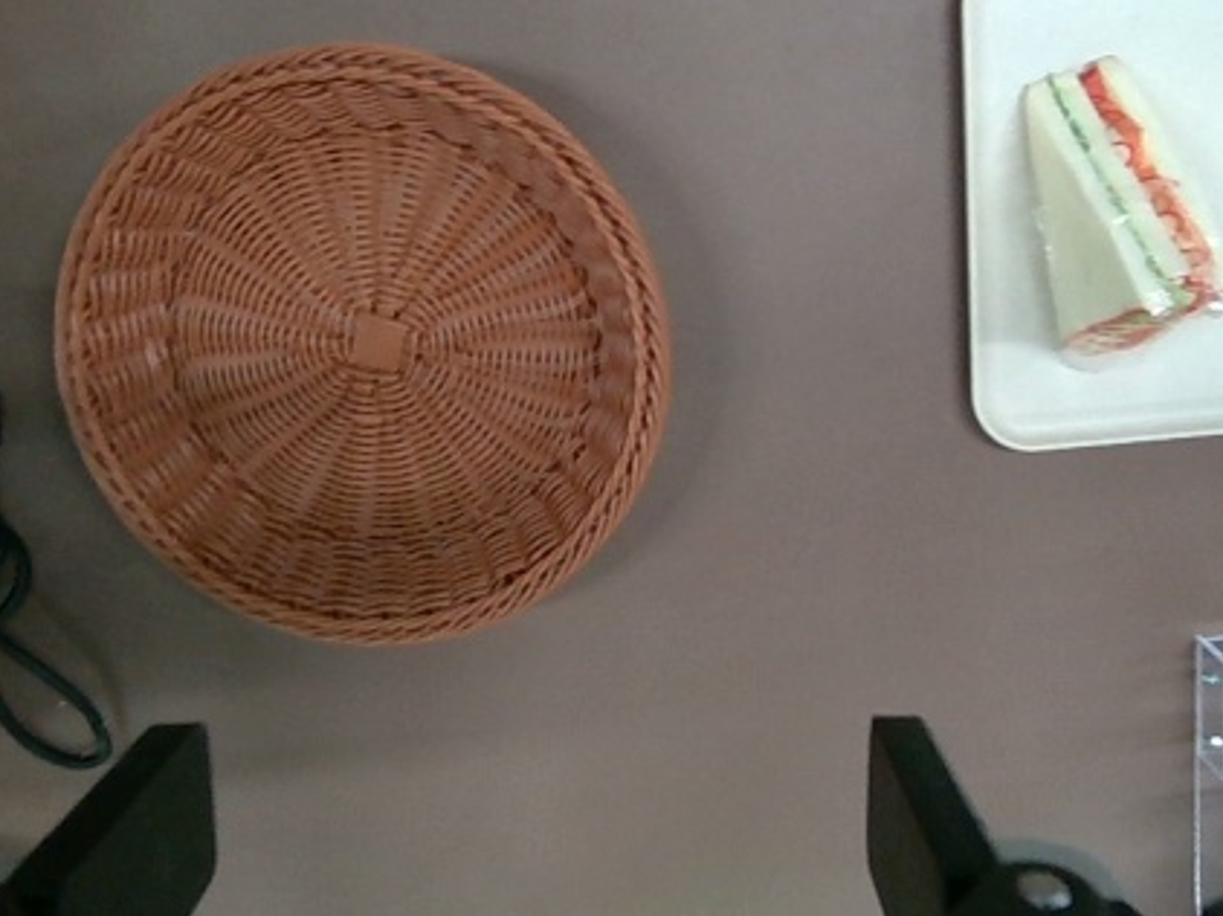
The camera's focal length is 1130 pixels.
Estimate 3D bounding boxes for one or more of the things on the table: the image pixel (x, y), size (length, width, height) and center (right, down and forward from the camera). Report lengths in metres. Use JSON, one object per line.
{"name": "round wicker basket", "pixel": [363, 343], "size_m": [0.285, 0.283, 0.057], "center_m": [-0.116, -0.055, 0.571]}

